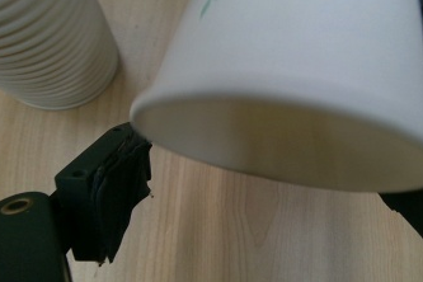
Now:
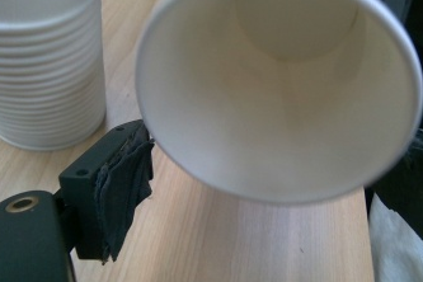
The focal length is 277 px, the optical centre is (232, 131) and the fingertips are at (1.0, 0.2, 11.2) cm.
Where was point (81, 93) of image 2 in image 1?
[83, 44]
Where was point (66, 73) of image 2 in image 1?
[58, 29]
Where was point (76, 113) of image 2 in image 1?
[87, 66]
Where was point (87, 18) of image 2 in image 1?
out of view
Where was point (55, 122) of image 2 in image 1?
[68, 81]
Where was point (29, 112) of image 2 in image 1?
[38, 79]
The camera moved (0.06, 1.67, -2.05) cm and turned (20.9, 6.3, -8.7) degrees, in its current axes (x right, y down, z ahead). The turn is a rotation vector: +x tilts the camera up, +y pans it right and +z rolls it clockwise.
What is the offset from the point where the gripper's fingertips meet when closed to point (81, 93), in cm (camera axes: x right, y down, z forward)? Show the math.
In image 1: (83, 44)
Lens distortion: small
Corrected for the turn = (83, 44) rotated by (-20.9, -6.3, 8.7) degrees = (59, 122)
Shift in y = 122 − 93 = 29 px
Pixels from centre = 122 − 131 = -9 px
Depth = (focal length × move down − pixels from centre × move ahead) / shift = (277 × 1.67 − (-9) × (-2.05)) / 29 = (462.59 − 18.45) / 29 = 444.14 / 29 = 15.3 cm
Right of the camera = (x − centre x) × depth / focal length = (81 − 232) × 15.3 / 277 = -8.3 cm
Down from the camera = (y − centre y) × depth / focal length = (93 − 131) × 15.3 / 277 = -2.1 cm
Offset = (right, down, depth) − fingertips = (-8.3, -2.1, 15.3) − (1.0, 0.2, 11.2) = (-9.3, -2.3, 4.1) cm
Between the fingers? no
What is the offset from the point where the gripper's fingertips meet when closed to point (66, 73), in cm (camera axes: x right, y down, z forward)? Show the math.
In image 1: (58, 29)
Lens distortion: small
Corrected for the turn = (58, 29) rotated by (-20.9, -6.3, 8.7) degrees = (39, 104)
Shift in y = 104 − 73 = 31 px
Pixels from centre = 104 − 131 = -27 px
Depth = (focal length × move down − pixels from centre × move ahead) / shift = (277 × 1.67 − (-27) × (-2.05)) / 31 = (462.59 − 55.35) / 31 = 407.24 / 31 = 13.1 cm
Right of the camera = (x − centre x) × depth / focal length = (66 − 232) × 13.1 / 277 = -7.9 cm
Down from the camera = (y − centre y) × depth / focal length = (73 − 131) × 13.1 / 277 = -2.7 cm
Offset = (right, down, depth) − fingertips = (-7.9, -2.7, 13.1) − (1.0, 0.2, 11.2) = (-8.9, -2.9, 1.9) cm
Between the fingers? no
